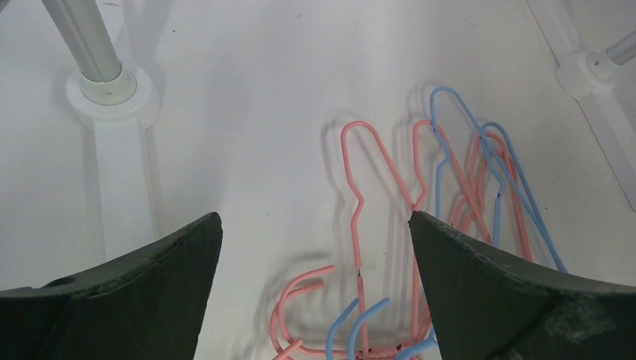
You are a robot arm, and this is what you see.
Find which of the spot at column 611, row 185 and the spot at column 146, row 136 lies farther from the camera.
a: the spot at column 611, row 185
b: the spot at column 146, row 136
a
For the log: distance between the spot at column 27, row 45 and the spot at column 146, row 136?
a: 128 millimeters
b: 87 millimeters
a
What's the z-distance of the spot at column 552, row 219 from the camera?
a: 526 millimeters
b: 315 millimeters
b
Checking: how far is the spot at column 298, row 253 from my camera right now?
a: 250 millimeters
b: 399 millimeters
a
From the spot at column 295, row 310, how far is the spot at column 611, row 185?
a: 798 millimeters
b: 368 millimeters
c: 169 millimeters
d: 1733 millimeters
b
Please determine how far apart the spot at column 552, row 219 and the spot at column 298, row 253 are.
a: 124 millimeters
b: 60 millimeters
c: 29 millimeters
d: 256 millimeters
d
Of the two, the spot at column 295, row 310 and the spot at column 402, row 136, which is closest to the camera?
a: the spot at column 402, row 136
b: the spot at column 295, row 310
b
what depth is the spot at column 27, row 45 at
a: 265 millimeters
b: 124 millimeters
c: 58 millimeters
a
